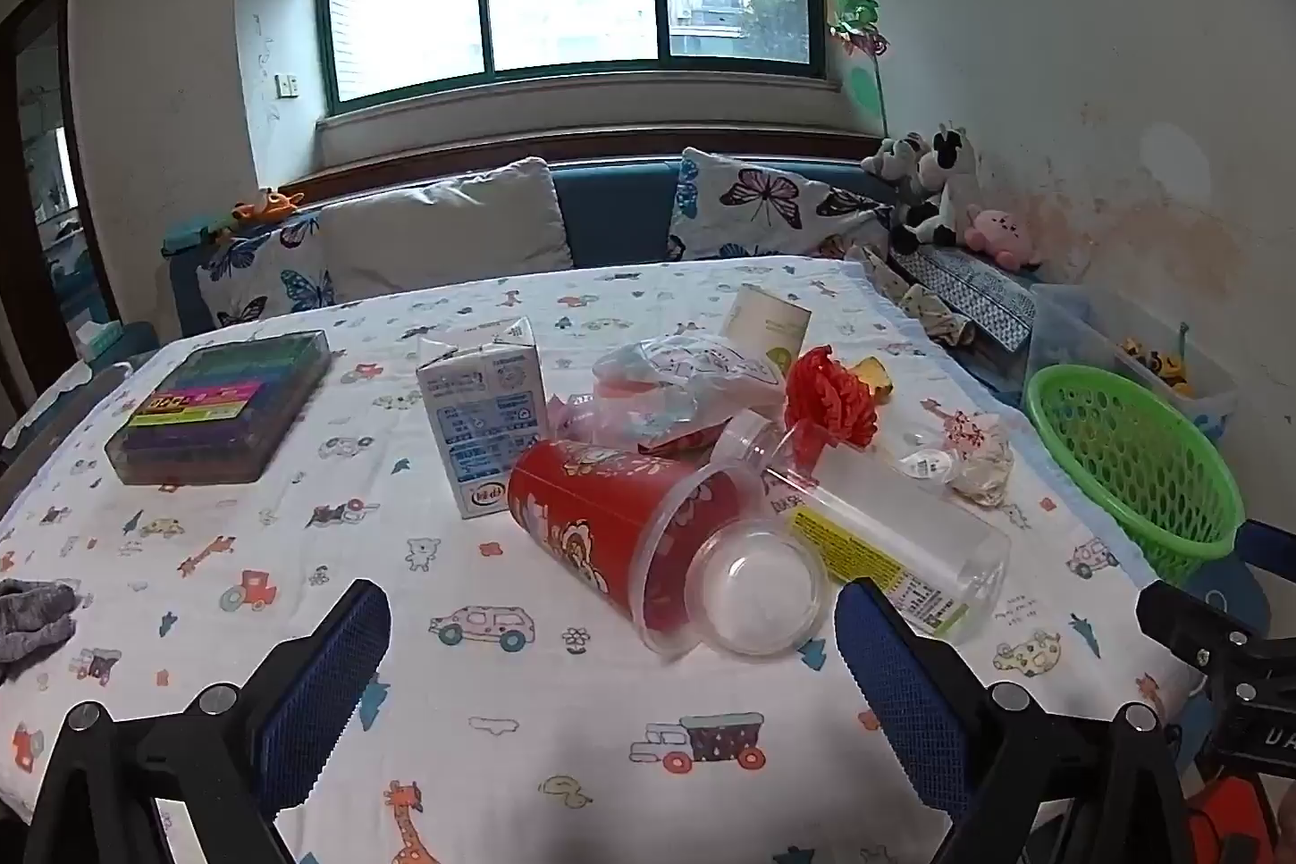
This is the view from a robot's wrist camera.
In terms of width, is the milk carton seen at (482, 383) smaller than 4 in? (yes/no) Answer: Yes
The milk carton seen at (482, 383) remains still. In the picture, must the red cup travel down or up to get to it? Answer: Up
